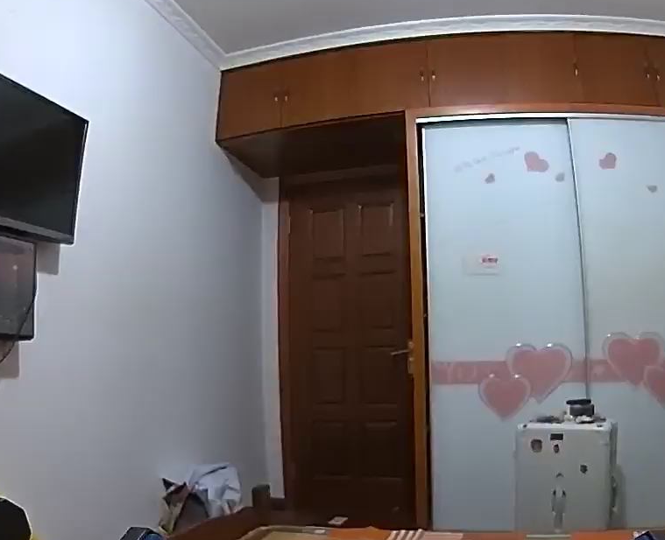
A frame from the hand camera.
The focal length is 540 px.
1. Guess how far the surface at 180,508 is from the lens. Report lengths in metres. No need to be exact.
About 1.94 m.
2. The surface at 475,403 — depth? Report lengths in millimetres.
2213 mm, roughly.
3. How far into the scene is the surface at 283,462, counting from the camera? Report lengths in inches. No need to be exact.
I'd estimate 119 in.
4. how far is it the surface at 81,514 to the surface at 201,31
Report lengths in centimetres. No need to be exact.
The distance is about 227 cm.
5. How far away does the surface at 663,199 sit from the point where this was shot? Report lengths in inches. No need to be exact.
Maybe 83 in.
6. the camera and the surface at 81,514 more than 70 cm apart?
yep
